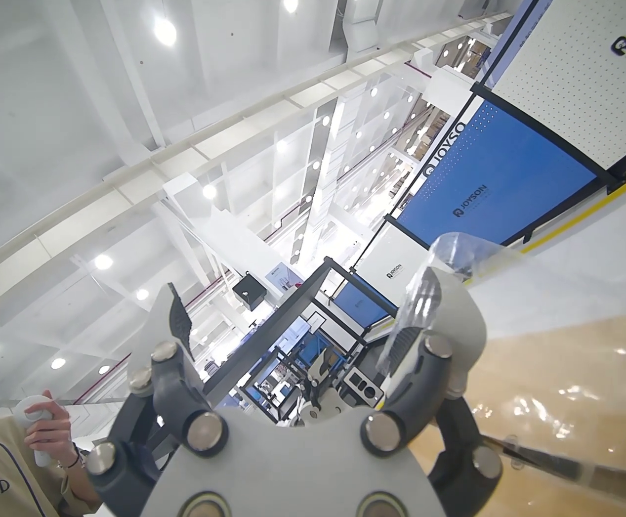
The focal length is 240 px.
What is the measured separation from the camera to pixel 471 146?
1.883 meters

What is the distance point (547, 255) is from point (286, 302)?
198.8 cm

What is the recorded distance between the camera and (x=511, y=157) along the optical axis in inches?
69.62

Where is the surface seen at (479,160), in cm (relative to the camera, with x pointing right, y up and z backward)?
(131.3, 75.5, -191.0)

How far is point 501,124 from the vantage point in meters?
1.684

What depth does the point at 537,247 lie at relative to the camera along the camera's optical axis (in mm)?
1841

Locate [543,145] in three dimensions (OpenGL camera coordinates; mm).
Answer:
(1581, 772, -1612)

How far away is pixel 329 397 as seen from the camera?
1.008ft

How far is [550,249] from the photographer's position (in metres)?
1.695

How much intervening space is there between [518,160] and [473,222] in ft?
2.054

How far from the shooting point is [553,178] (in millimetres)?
1688

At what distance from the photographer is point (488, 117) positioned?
1.707 metres

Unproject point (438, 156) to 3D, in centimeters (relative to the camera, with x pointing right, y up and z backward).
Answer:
(106.8, 84.9, -207.1)

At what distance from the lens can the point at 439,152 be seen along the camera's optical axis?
2.050 metres
